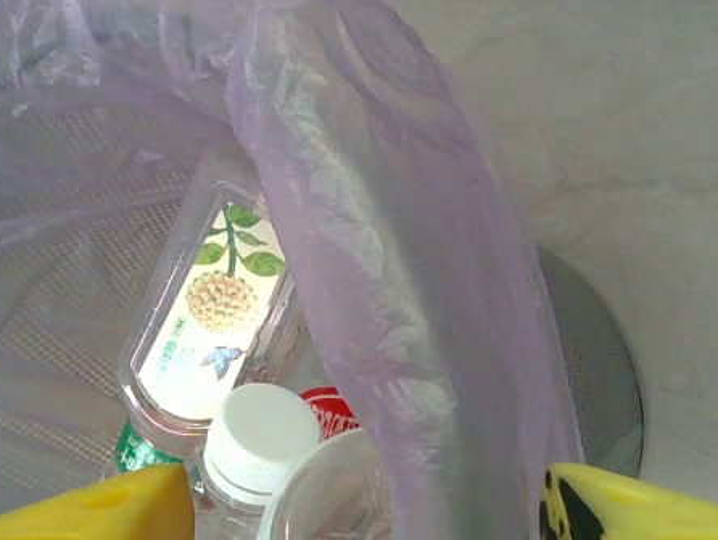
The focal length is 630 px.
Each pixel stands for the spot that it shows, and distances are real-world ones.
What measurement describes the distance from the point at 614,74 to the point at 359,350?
0.33 m

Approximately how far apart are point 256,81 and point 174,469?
0.06 meters

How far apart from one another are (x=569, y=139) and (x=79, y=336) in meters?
0.29

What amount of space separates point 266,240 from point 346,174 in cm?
11.2

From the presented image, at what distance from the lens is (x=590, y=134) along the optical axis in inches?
14.36

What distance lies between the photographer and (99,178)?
243mm

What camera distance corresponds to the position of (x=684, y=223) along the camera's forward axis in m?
0.33

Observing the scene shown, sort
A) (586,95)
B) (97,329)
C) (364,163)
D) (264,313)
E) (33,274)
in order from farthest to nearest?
1. (586,95)
2. (97,329)
3. (33,274)
4. (264,313)
5. (364,163)

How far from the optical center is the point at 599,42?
0.37 m

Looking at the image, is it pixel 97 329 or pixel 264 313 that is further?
pixel 97 329

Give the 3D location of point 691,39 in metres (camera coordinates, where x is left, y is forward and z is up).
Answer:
(-0.180, 0.339, 0.125)

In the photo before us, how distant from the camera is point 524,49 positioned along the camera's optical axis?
39.1cm

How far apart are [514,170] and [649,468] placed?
184mm

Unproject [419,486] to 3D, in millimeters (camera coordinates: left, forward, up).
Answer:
(-8, 88, -30)

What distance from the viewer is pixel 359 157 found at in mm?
96

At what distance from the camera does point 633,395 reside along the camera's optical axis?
341 millimetres

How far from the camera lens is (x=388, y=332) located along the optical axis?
9.1cm

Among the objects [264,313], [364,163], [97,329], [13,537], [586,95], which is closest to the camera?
[13,537]

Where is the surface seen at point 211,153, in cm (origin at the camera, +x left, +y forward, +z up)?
(4.8, 20.7, 3.8)

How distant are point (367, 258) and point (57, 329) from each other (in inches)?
9.17

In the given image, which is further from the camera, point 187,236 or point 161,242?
point 161,242

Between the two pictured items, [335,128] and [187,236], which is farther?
[187,236]

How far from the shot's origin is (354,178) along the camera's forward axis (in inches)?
3.74
